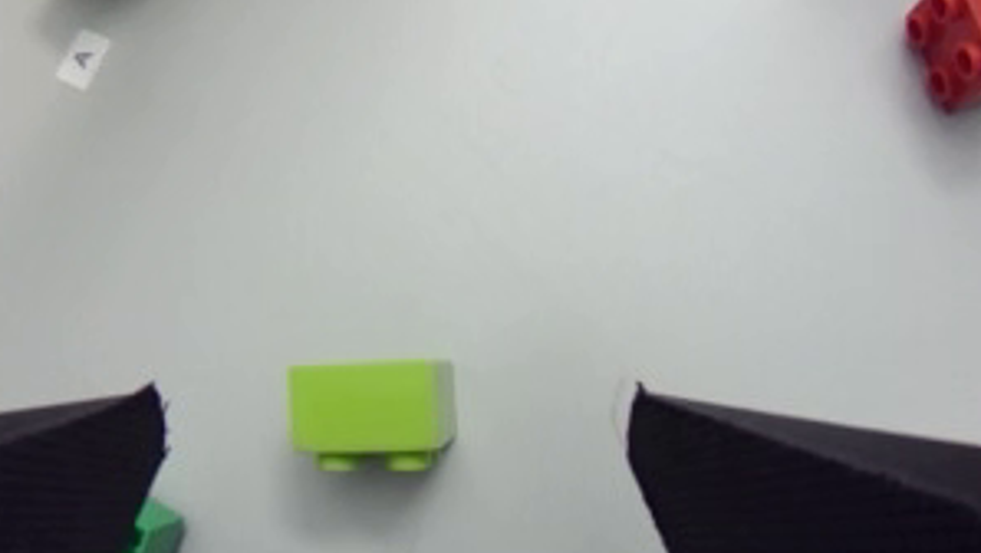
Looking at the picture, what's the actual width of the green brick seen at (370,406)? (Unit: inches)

That'd be about 0.7 in.

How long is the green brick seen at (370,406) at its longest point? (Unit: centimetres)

3.4 cm or so.

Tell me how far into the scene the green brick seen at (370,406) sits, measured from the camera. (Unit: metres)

It's roughly 0.151 m from the lens.

